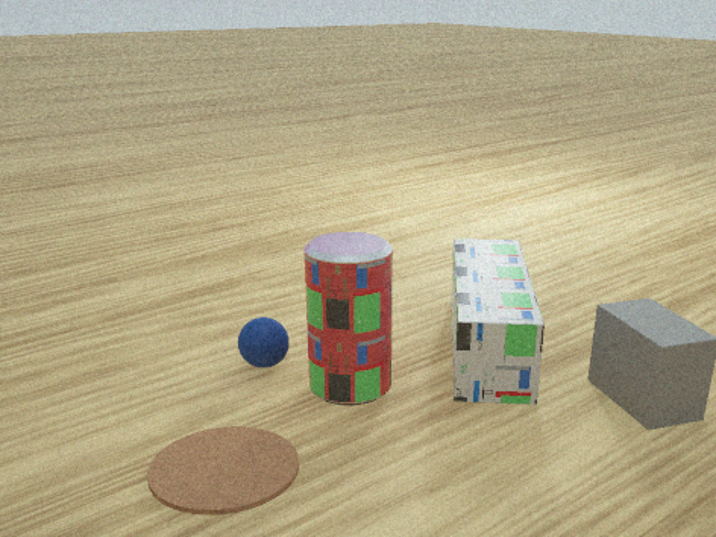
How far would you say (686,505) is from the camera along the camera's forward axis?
1.555ft

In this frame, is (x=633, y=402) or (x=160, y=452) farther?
(x=633, y=402)

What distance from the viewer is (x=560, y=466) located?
518 mm

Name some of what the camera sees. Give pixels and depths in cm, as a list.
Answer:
- ball [263, 342]: 64.2 cm
- can [349, 316]: 57.3 cm
- box [493, 323]: 58.0 cm
- coaster [223, 471]: 51.3 cm

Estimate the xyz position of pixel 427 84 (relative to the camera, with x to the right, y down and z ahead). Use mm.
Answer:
(227, -595, 2606)

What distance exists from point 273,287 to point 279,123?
3.520ft

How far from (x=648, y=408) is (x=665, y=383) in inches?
0.93

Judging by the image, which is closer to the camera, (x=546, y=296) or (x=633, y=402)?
(x=633, y=402)

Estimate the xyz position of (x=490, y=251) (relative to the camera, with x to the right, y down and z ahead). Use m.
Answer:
(0.126, -0.016, 0.742)

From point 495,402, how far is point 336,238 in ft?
0.581

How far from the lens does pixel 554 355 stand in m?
0.682

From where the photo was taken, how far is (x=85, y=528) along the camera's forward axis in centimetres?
46.5

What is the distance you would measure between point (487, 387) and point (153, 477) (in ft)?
0.833

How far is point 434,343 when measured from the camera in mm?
709

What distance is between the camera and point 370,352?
1.926 feet

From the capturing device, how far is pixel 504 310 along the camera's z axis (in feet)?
1.977

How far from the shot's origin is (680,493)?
19.14 inches
